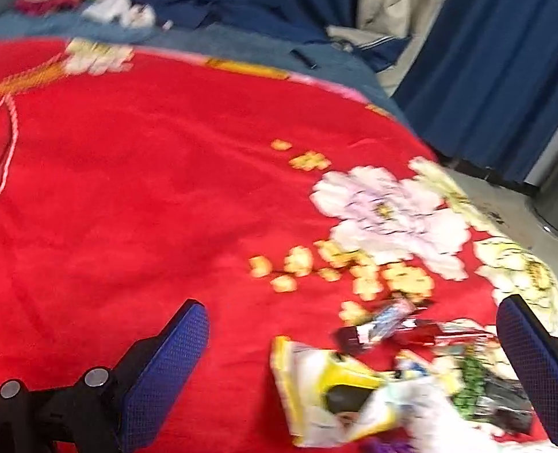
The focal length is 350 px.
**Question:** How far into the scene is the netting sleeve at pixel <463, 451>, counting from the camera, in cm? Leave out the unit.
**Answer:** 13.4

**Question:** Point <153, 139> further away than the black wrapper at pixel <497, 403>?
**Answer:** yep

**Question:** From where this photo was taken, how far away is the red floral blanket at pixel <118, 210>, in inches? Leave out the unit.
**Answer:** 9.4

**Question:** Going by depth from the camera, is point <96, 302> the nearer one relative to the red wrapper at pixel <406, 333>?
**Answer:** yep

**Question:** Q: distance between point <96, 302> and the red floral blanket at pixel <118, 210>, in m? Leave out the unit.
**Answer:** 0.078

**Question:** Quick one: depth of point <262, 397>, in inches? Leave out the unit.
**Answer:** 7.0

